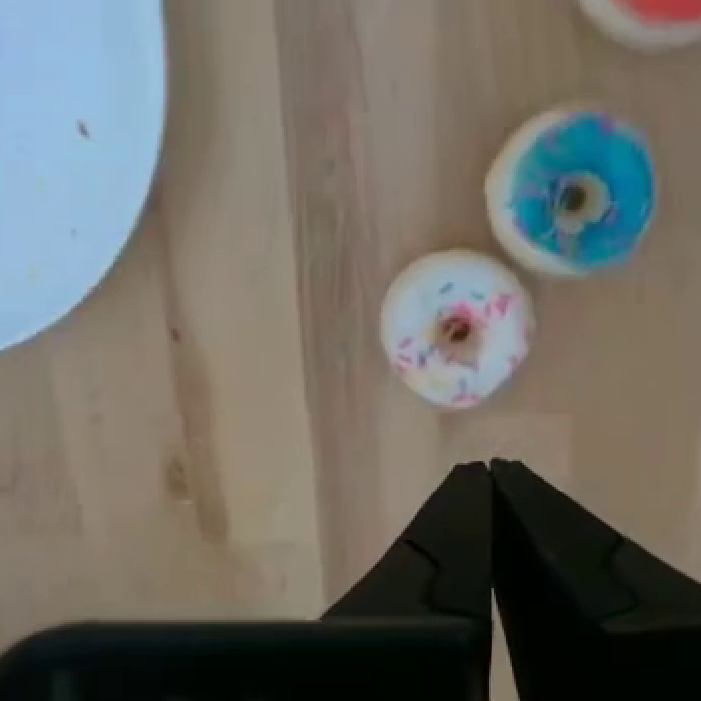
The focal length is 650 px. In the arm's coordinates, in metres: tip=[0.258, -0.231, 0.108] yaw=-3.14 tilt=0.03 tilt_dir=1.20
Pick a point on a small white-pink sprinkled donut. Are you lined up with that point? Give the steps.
Small white-pink sprinkled donut: pixel (459, 324)
Where the gripper would land: (459, 313)
Error right in the picture ≈ 0.000 m
Error up in the picture ≈ -0.004 m
Picture right, in the arm's axes = (cos(yaw), sin(yaw)) = (cos(-3.14), sin(-3.14)) = (-1.000, -0.002)
Picture up, in the arm's axes = (-sin(yaw), cos(yaw)) = (0.002, -1.000)
Move = error right × picture right + error up × picture up = 0.000 × (-1.000, -0.002) + (-0.004) × (0.002, -1.000) = (0.000, 0.004) m
New position = tip + move = (0.258, -0.231) + (0.000, 0.004) = (0.258, -0.227) m
Length of the move = √(0.000² + 0.004²) = 0.004 m
Lined up (within 0.02 m)? 0.004 < 0.02, so yes
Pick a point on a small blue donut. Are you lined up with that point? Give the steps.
Small blue donut: pixel (572, 175)
Where the gripper would land: (459, 313)
Error right in the picture ≈ 0.031 m
Error up in the picture ≈ 0.041 m
Picture right, in the arm's axes = (cos(yaw), sin(yaw)) = (cos(-3.14), sin(-3.14)) = (-1.000, -0.002)
Picture up, in the arm's axes = (-sin(yaw), cos(yaw)) = (0.002, -1.000)
Move = error right × picture right + error up × picture up = 0.031 × (-1.000, -0.002) + 0.041 × (0.002, -1.000) = (-0.031, -0.041) m
New position = tip + move = (0.258, -0.231) + (-0.031, -0.041) = (0.227, -0.272) m
Length of the move = √((-0.031)² + (-0.041)²) = 0.051 m
Lined up (within 0.02 m)? 0.051 ≥ 0.02, so no
